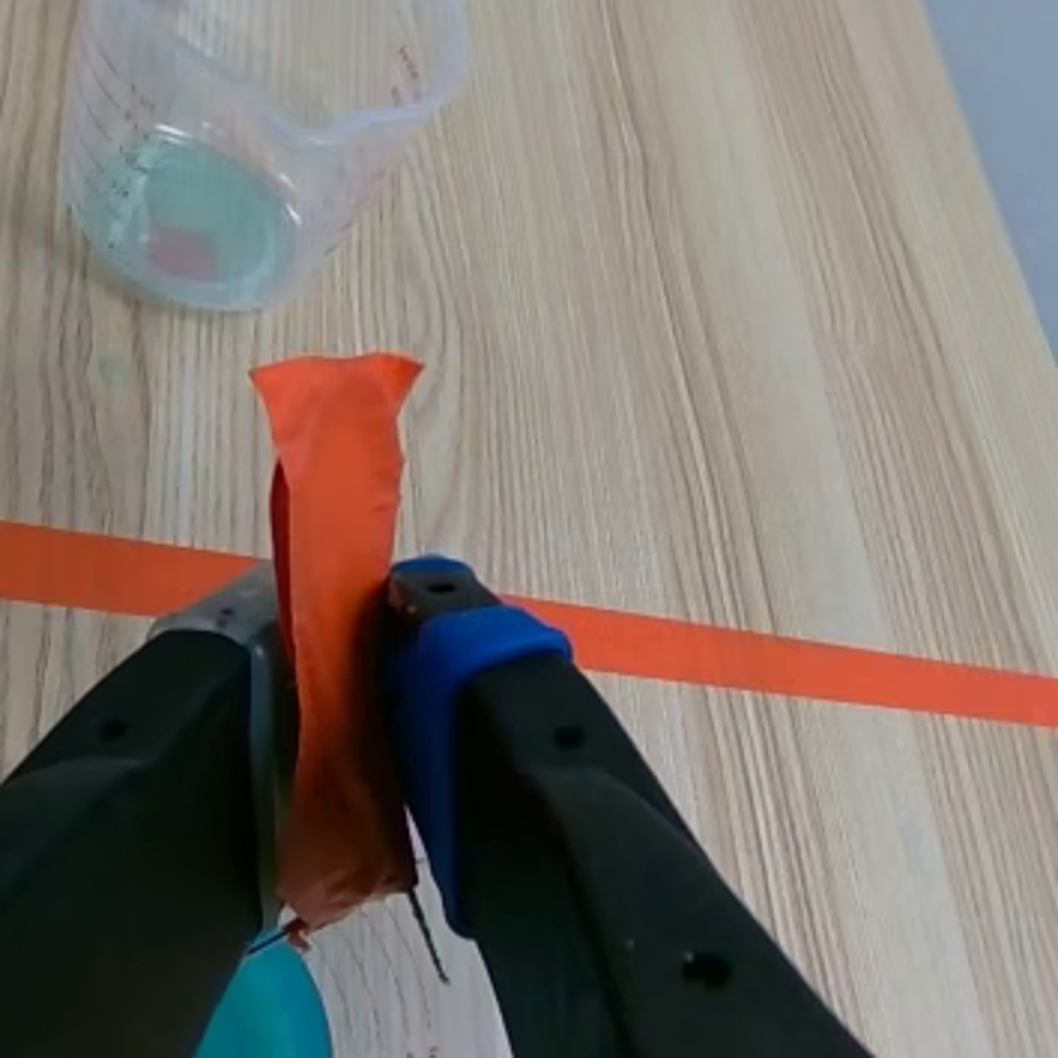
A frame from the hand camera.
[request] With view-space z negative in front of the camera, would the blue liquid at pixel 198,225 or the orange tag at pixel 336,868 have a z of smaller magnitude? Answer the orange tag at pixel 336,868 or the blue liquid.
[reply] the orange tag
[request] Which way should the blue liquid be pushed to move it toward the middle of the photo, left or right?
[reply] right
